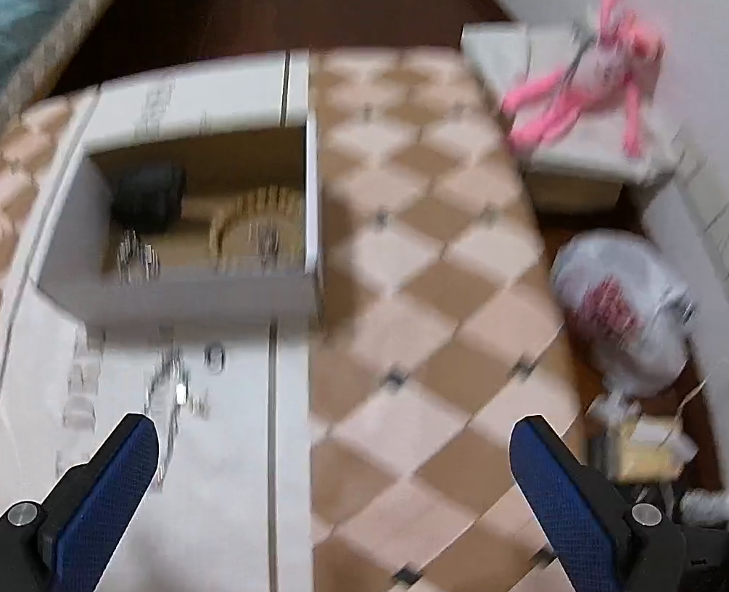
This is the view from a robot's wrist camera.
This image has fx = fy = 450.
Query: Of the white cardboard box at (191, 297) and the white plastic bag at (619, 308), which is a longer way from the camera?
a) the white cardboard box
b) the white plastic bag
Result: b
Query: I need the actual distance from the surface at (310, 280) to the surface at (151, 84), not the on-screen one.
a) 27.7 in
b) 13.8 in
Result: b
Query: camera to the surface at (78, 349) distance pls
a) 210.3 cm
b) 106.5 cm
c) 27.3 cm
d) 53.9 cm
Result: c
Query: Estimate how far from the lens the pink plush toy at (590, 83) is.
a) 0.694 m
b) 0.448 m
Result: a
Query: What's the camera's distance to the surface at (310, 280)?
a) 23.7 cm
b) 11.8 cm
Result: a
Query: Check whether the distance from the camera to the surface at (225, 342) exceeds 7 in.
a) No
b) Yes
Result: b
